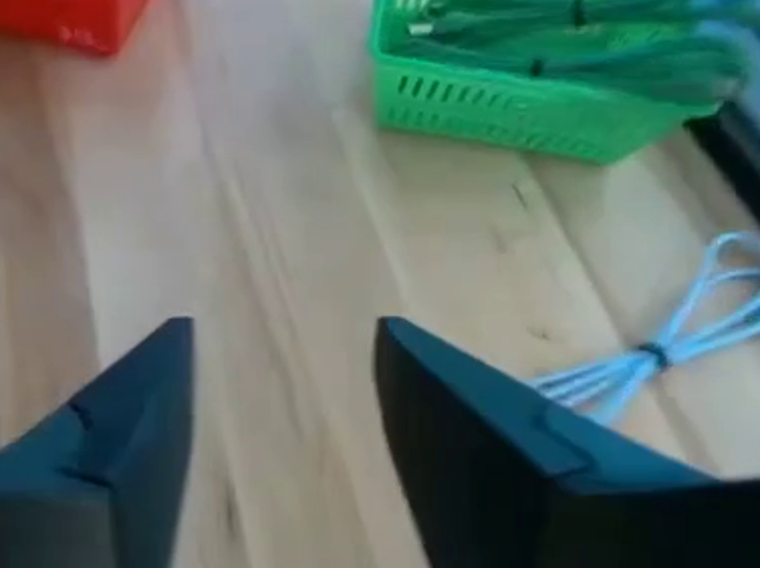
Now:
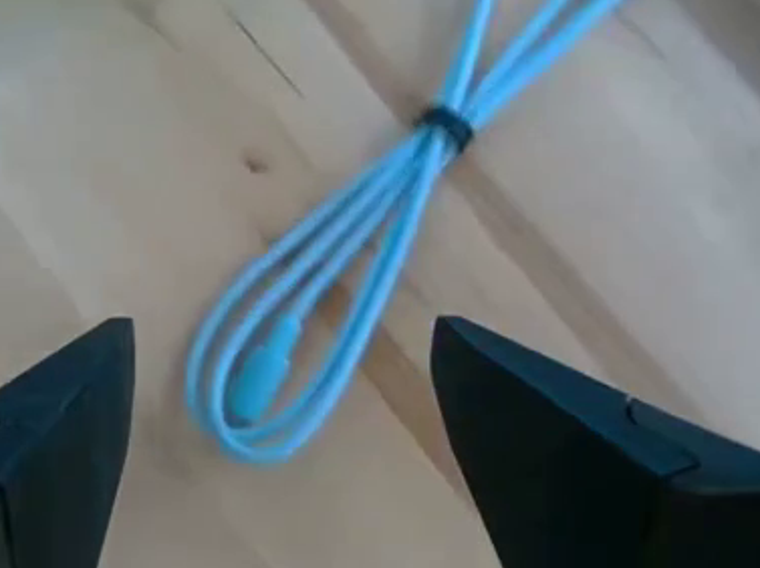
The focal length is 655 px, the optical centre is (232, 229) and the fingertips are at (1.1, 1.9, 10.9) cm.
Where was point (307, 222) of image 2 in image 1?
[563, 373]
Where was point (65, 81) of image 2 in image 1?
[452, 261]
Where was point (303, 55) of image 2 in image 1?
[579, 294]
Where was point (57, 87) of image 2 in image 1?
[447, 262]
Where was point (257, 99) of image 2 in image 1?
[549, 305]
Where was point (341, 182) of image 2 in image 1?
[588, 360]
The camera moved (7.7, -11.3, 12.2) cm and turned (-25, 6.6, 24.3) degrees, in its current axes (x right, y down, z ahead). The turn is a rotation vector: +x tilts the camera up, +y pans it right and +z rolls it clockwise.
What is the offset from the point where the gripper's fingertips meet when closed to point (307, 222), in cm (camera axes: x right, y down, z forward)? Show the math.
Match in image 1: (563, 373)
Lens distortion: small
With the camera's turn undone = (563, 373) rotated by (25, -6.6, -24.3) degrees = (455, -43)
Shift in y = -43 − 222 = -265 px
Pixels from centre = -43 − 229 = -272 px
Depth = (focal length × move down − pixels from centre × move ahead) ÷ shift = (655 × (-11.3) − (-272) × 12.2) ÷ (-265) = (-7401.5 − (-3318.4)) ÷ (-265) = -4083.1 ÷ (-265) = 15.4 cm
Right of the camera = (x − centre x) × depth ÷ focal length = (307 − 232) × 15.4 ÷ 655 = 1.8 cm
Down from the camera = (y − centre y) × depth ÷ focal length = (222 − 229) × 15.4 ÷ 655 = -0.2 cm
From the fingertips = (right, down, depth) − fingertips = (1.8, -0.2, 15.4) − (1.1, 1.9, 10.9) = (0.7, -2.1, 4.5) cm
If I closed now, would that point be between the fingertips? no
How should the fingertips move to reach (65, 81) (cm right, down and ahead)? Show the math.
Match in image 1: (452, 261)
Lens distortion: small
With the camera's turn undone = (452, 261) rotated by (25, -6.6, -24.3) degrees = (320, -114)
Shift in x = 320 − 65 = 255 px
Pixels from centre = 320 − 232 = 88 px
Depth = (focal length × move right − pixels from centre × move ahead) ÷ shift = (655 × 7.7 − 88 × 12.2) ÷ 255 = (5043.5 − 1073.6) ÷ 255 = 3969.9 ÷ 255 = 15.6 cm
Right of the camera = (x − centre x) × depth ÷ focal length = (65 − 232) × 15.6 ÷ 655 = -4.0 cm
Down from the camera = (y − centre y) × depth ÷ focal length = (81 − 229) × 15.6 ÷ 655 = -3.5 cm
From the fingertips = (right, down, depth) − fingertips = (-4.0, -3.5, 15.6) − (1.1, 1.9, 10.9) = (-5.1, -5.4, 4.7) cm
If I closed now, would that point be between the fingertips? no
